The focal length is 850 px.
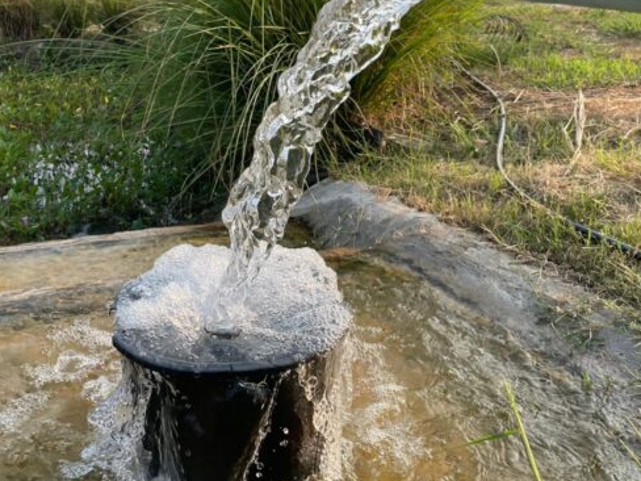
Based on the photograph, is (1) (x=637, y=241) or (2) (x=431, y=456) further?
(1) (x=637, y=241)

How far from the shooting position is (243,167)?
4094mm

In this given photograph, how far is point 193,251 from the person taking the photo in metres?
2.45

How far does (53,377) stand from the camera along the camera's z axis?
2542 millimetres

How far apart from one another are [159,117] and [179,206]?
0.55 m

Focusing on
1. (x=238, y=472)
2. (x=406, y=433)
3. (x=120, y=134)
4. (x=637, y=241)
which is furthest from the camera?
(x=120, y=134)

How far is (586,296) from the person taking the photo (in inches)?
107

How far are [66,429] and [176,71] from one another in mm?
2448

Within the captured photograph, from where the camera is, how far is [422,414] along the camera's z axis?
93.6 inches

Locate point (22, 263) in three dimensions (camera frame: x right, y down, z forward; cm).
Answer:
(-116, 9, 327)

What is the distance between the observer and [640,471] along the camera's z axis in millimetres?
2097

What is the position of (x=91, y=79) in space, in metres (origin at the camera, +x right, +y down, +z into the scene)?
(-1.72, -1.20, 6.22)

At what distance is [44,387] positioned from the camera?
249 centimetres

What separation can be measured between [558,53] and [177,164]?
3.09m

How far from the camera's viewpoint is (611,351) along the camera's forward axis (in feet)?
8.06

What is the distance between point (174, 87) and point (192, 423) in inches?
114

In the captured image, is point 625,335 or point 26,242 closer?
point 625,335

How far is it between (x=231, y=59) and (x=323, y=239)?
1.05 meters

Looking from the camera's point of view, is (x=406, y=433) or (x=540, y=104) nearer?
(x=406, y=433)

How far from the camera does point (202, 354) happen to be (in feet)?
6.05

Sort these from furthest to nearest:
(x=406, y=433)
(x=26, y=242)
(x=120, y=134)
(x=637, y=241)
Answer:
(x=120, y=134), (x=26, y=242), (x=637, y=241), (x=406, y=433)

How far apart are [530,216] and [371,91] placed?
1.36 m

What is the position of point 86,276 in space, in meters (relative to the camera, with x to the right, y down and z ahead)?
(-0.89, 0.14, 3.17)
